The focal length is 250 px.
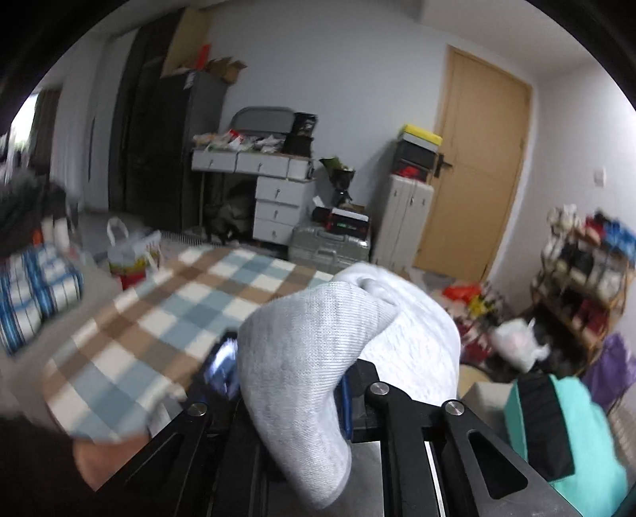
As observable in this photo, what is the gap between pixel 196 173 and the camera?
1720mm

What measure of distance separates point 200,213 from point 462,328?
2.162 metres

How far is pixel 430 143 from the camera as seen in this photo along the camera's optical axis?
1.352 metres

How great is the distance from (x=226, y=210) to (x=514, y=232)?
2591mm

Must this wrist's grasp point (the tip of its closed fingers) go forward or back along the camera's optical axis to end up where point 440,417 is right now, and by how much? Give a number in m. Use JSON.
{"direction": "back", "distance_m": 0.065}

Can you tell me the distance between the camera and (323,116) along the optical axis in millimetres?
1726

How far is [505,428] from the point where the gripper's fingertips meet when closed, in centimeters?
31.2

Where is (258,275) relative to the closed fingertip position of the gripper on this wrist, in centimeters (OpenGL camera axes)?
(-16.2, 4.1, -45.5)

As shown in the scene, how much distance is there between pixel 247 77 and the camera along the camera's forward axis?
5.205ft

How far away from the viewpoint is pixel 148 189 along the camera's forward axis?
1.634 m

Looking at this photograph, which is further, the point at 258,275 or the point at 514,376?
the point at 514,376

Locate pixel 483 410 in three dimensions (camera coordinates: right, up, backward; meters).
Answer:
(0.242, -0.203, -0.271)

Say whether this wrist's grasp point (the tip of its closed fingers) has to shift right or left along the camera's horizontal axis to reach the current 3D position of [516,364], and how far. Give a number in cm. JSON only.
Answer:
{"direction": "right", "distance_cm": 94.3}

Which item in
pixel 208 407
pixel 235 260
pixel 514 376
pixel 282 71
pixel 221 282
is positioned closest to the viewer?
pixel 208 407

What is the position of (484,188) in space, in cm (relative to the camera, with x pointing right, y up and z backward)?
(143.7, 79.1, -174.4)

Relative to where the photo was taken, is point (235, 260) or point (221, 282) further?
point (235, 260)

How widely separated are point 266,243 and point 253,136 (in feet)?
3.170

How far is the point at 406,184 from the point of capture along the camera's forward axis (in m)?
1.399

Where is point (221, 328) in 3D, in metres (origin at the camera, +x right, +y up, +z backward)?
(-0.180, -0.090, -0.391)

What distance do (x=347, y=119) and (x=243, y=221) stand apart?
120.7 centimetres

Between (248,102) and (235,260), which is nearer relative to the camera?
(235,260)

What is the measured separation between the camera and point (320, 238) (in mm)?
1400

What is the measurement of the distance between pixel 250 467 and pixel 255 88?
2428 millimetres

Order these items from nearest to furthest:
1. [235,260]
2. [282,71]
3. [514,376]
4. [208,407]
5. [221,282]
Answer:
[208,407], [221,282], [235,260], [514,376], [282,71]

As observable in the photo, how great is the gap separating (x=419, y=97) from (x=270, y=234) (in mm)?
1706

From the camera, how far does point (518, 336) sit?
35.44 inches

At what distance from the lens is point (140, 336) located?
31.3 centimetres
